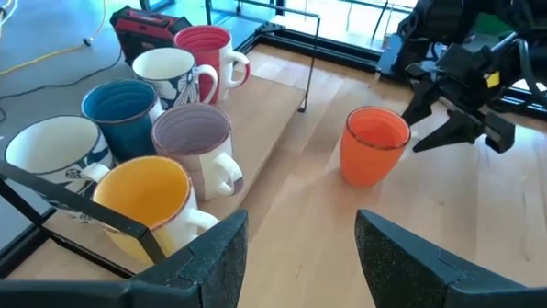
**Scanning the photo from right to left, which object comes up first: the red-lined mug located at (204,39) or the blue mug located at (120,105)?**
the red-lined mug

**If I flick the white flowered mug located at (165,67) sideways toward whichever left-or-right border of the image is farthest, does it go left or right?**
right

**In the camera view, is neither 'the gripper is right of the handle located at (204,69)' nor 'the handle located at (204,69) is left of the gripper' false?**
yes

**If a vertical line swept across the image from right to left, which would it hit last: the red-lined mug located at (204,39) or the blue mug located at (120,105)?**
the blue mug

